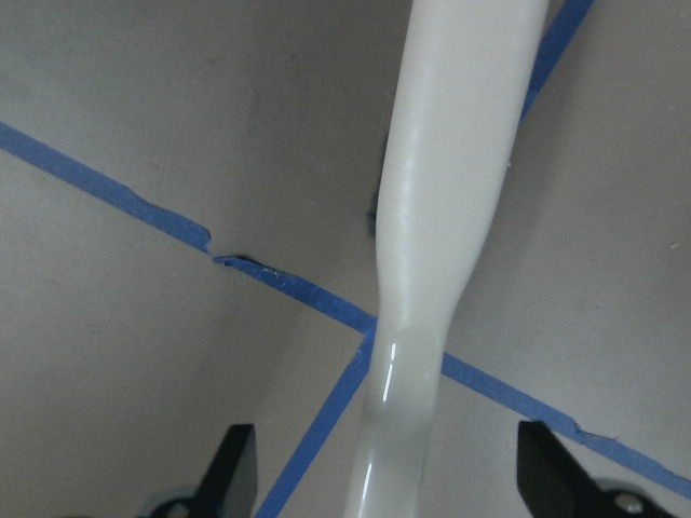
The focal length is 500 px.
At what distance from the camera does the spot at (x=234, y=68) appear?
1: 0.19 m
2: 0.05 m
3: 0.10 m
-> 1: 0.19 m
is the spot at (x=247, y=36) closer than 0.085 m to the camera
1: Yes
2: No
-> 2: No
Distance of the spot at (x=607, y=96) from the lens?
1: 0.28 m
2: 0.20 m
-> 2: 0.20 m
